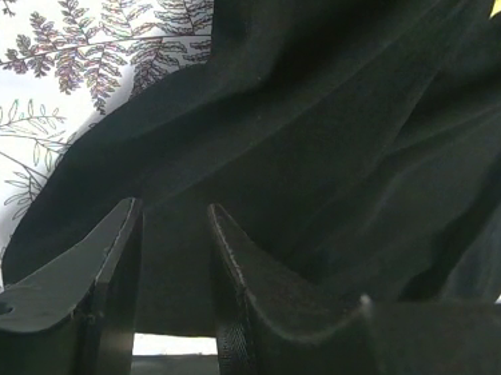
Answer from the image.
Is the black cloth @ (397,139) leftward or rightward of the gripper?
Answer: right
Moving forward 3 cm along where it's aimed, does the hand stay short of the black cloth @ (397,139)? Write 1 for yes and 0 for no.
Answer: 1
